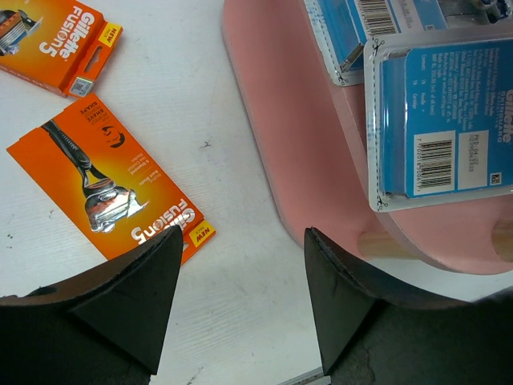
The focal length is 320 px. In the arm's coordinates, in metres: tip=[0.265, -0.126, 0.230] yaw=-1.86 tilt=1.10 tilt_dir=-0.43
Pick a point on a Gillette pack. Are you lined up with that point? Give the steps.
Gillette pack: at (438, 86)
Spot straight below the gripper: (203, 245)
Error right in the image ≈ 0.107 m
Error up in the image ≈ 0.084 m
Image right, in the arm's axes = (cos(yaw), sin(yaw)) = (cos(-1.86), sin(-1.86)) = (-0.285, -0.958)
Image up, in the arm's axes = (-sin(yaw), cos(yaw)) = (0.958, -0.285)
Move = error right · image right + error up · image up = 0.107 · (-0.285, -0.958) + 0.084 · (0.958, -0.285) = (0.050, -0.126) m
Target = tip + move = (0.265, -0.126) + (0.050, -0.126) = (0.315, -0.252) m
Length of the move = √(0.050² + (-0.126)²) = 0.136 m
Lined up (within 0.02 m)? 0.136 ≥ 0.02, so no
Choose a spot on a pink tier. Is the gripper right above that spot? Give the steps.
Pink tier: at (307, 119)
Spot straight below the gripper: (203, 245)
Error right in the image ≈ 0.119 m
Error up in the image ≈ 0.154 m
Image right, in the arm's axes = (cos(yaw), sin(yaw)) = (cos(-1.86), sin(-1.86)) = (-0.285, -0.958)
Image up, in the arm's axes = (-sin(yaw), cos(yaw)) = (0.958, -0.285)
Move = error right · image right + error up · image up = 0.119 · (-0.285, -0.958) + 0.154 · (0.958, -0.285) = (0.114, -0.158) m
Target = tip + move = (0.265, -0.126) + (0.114, -0.158) = (0.379, -0.284) m
Length of the move = √(0.114² + (-0.158)²) = 0.195 m
Lined up (within 0.02 m)? 0.195 ≥ 0.02, so no
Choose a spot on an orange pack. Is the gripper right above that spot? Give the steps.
Orange pack: at (82, 156)
Spot straight below the gripper: (203, 245)
Error right in the image ≈ -0.124 m
Error up in the image ≈ 0.085 m
Image right, in the arm's axes = (cos(yaw), sin(yaw)) = (cos(-1.86), sin(-1.86)) = (-0.285, -0.958)
Image up, in the arm's axes = (-sin(yaw), cos(yaw)) = (0.958, -0.285)
Move = error right · image right + error up · image up = -0.124 · (-0.285, -0.958) + 0.085 · (0.958, -0.285) = (0.117, 0.095) m
Target = tip + move = (0.265, -0.126) + (0.117, 0.095) = (0.382, -0.031) m
Length of the move = √(0.117² + 0.095²) = 0.151 m
Lined up (within 0.02 m)? 0.151 ≥ 0.02, so no
